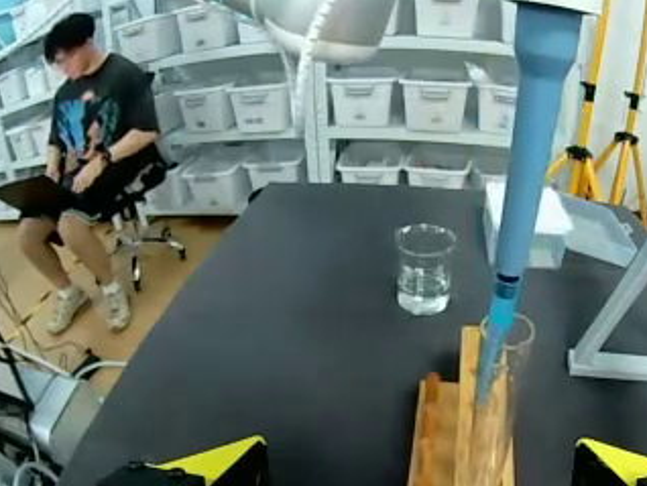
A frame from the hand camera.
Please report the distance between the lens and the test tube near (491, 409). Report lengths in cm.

Approx. 16.0 centimetres.

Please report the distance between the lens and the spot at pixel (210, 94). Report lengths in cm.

Approx. 194.7 centimetres.

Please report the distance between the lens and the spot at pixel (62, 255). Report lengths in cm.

Approx. 239.5 centimetres.

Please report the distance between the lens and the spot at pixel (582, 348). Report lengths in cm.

Approx. 34.5 centimetres.

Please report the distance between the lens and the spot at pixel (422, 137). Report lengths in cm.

Approx. 182.8 centimetres.

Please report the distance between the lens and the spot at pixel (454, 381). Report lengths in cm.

Approx. 37.6 centimetres.

